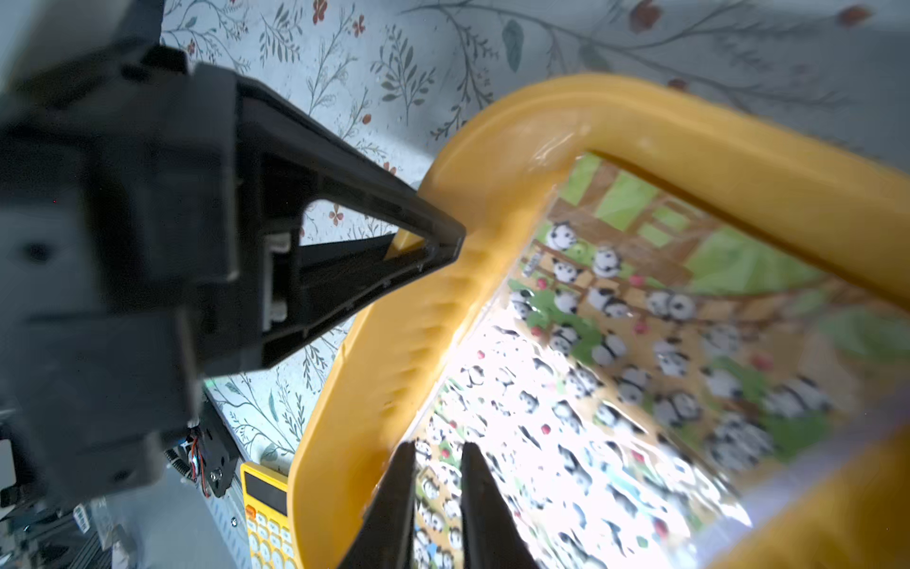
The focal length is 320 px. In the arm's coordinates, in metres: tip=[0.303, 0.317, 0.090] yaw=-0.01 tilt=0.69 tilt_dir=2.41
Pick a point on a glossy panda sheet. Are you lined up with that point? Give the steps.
Glossy panda sheet: at (665, 356)
Where the gripper would land if lowered vertically: (507, 398)
Error right in the picture ~ 0.057 m
Error up in the picture ~ 0.027 m
Picture right, in the arm's axes = (cos(yaw), sin(yaw)) = (cos(-0.01), sin(-0.01)) = (1.000, -0.010)
Picture up, in the arm's axes = (-sin(yaw), cos(yaw)) = (0.010, 1.000)
Move = error right * picture right + error up * picture up = 0.057 * (1.000, -0.010) + 0.027 * (0.010, 1.000) = (0.057, 0.026) m
Target = tip + move = (0.303, 0.317) + (0.057, 0.026) = (0.360, 0.343) m
Distance to move = sqrt(0.057**2 + 0.026**2) = 0.063 m
Lined up (within 0.02 m)? 0.063 >= 0.02, so no
